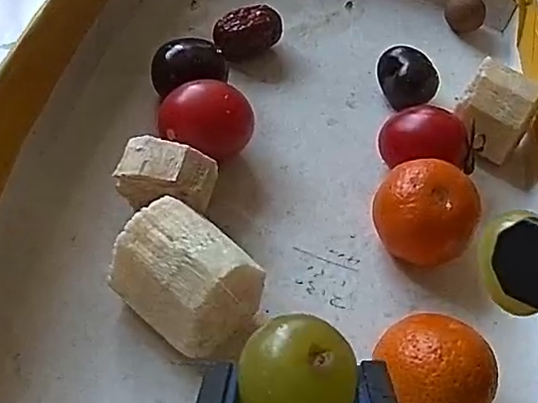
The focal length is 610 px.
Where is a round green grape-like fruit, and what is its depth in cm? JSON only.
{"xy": [296, 389], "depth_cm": 10.6}
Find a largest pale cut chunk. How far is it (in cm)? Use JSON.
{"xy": [187, 280], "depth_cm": 15.2}
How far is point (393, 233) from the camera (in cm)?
19.5
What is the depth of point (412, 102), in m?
0.246
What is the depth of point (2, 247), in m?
0.173
